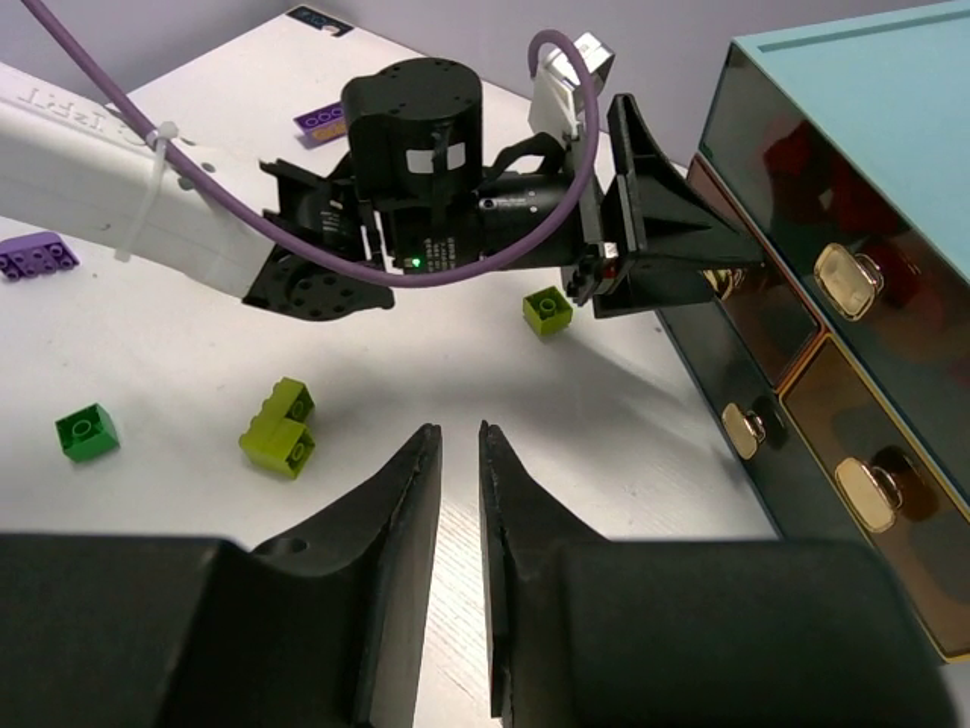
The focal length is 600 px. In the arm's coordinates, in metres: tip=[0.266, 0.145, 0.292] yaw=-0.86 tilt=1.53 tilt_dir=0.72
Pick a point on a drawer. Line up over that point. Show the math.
Drawer: at (901, 504)
Spot straight below the gripper: (476, 665)
Error right in the image ~ 0.216 m
Error up in the image ~ 0.052 m
Image right, in the arm's axes = (cos(yaw), sin(yaw)) = (cos(-0.86), sin(-0.86)) = (0.652, -0.758)
Image up, in the arm's axes = (-sin(yaw), cos(yaw)) = (0.758, 0.652)
Move = error right * image right + error up * image up = 0.216 * (0.652, -0.758) + 0.052 * (0.758, 0.652) = (0.180, -0.130) m
Goal = tip + move = (0.266, 0.145) + (0.180, -0.130) = (0.446, 0.015) m
Length of the move = sqrt(0.180**2 + (-0.130)**2) = 0.222 m
Already lined up (within 0.02 m)? 0.222 >= 0.02, so no
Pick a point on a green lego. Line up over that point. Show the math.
Green lego: at (85, 433)
Spot straight below the gripper: (476, 665)
Error right in the image ~ -0.299 m
Error up in the image ~ 0.151 m
Image right, in the arm's axes = (cos(yaw), sin(yaw)) = (cos(-0.86), sin(-0.86)) = (0.652, -0.758)
Image up, in the arm's axes = (-sin(yaw), cos(yaw)) = (0.758, 0.652)
Move = error right * image right + error up * image up = -0.299 * (0.652, -0.758) + 0.151 * (0.758, 0.652) = (-0.080, 0.325) m
Goal = tip + move = (0.266, 0.145) + (-0.080, 0.325) = (0.186, 0.470) m
Length of the move = sqrt((-0.080)**2 + 0.325**2) = 0.335 m
Already lined up (within 0.02 m)? 0.335 >= 0.02, so no
